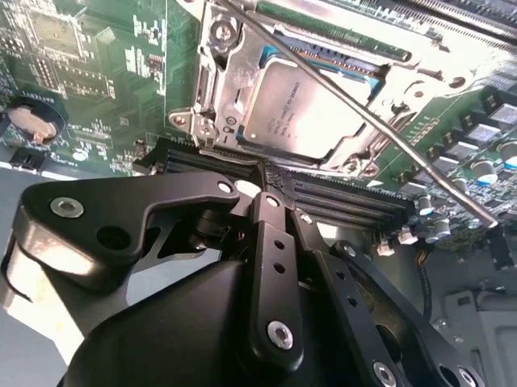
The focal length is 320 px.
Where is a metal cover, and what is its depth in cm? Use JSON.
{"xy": [296, 117], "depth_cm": 12.3}
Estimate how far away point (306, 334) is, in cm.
7.4
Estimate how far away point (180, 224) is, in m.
0.106
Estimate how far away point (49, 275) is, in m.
0.065
